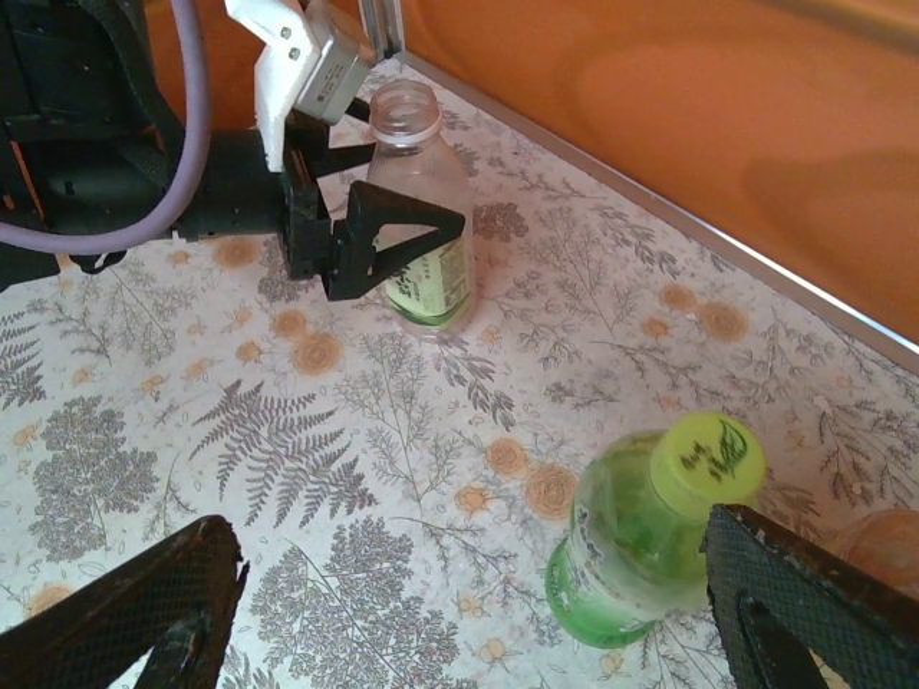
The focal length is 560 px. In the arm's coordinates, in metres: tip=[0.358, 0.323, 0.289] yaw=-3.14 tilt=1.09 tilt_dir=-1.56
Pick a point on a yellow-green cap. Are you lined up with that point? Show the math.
Yellow-green cap: at (704, 457)
Where the gripper would land if it went straight down: (484, 683)
Gap right in the picture ≈ 0.067 m
Gap up in the picture ≈ 0.040 m
Picture right, in the arm's axes = (cos(yaw), sin(yaw)) = (cos(-3.14), sin(-3.14)) = (-1.000, -0.002)
Picture up, in the arm's axes = (-sin(yaw), cos(yaw)) = (0.002, -1.000)
Move = gap right × picture right + gap up × picture up = 0.067 × (-1.000, -0.002) + 0.040 × (0.002, -1.000) = (-0.067, -0.040) m
Goal = tip + move = (0.358, 0.323) + (-0.067, -0.040) = (0.291, 0.283) m
Distance to move = √((-0.067)² + (-0.040)²) = 0.078 m
Lined up (within 0.02 m)? 0.078 ≥ 0.02, so no
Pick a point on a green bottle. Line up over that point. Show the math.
Green bottle: at (632, 553)
Where the gripper would land if it went straight down: (484, 683)
Gap right in the picture ≈ 0.052 m
Gap up in the picture ≈ 0.024 m
Picture right, in the arm's axes = (cos(yaw), sin(yaw)) = (cos(-3.14), sin(-3.14)) = (-1.000, -0.002)
Picture up, in the arm's axes = (-sin(yaw), cos(yaw)) = (0.002, -1.000)
Move = gap right × picture right + gap up × picture up = 0.052 × (-1.000, -0.002) + 0.024 × (0.002, -1.000) = (-0.052, -0.024) m
Goal = tip + move = (0.358, 0.323) + (-0.052, -0.024) = (0.306, 0.299) m
Distance to move = √((-0.052)² + (-0.024)²) = 0.057 m
Already lined up (within 0.02 m)? 0.057 ≥ 0.02, so no
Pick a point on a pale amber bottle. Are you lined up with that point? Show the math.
Pale amber bottle: at (883, 546)
Where the gripper would land if it went straight down: (484, 683)
Gap right in the picture ≈ 0.154 m
Gap up in the picture ≈ 0.032 m
Picture right, in the arm's axes = (cos(yaw), sin(yaw)) = (cos(-3.14), sin(-3.14)) = (-1.000, -0.002)
Picture up, in the arm's axes = (-sin(yaw), cos(yaw)) = (0.002, -1.000)
Move = gap right × picture right + gap up × picture up = 0.154 × (-1.000, -0.002) + 0.032 × (0.002, -1.000) = (-0.154, -0.032) m
Goal = tip + move = (0.358, 0.323) + (-0.154, -0.032) = (0.204, 0.291) m
Distance to move = √((-0.154)² + (-0.032)²) = 0.157 m
Lined up (within 0.02 m)? 0.157 ≥ 0.02, so no
